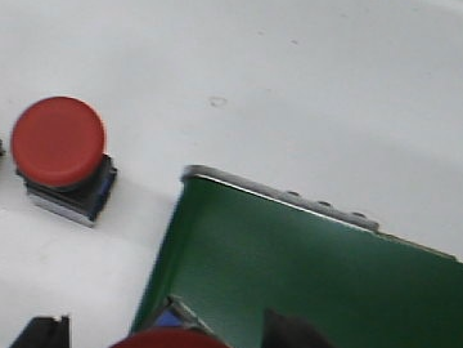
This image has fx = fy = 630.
[request] Does the red button at pixel (58, 134) appear somewhere other than left of the photo's centre?
[reply] no
[request] Which edge of the photo, left or right, is the red button at pixel (58, 134) nearer to?
[reply] left
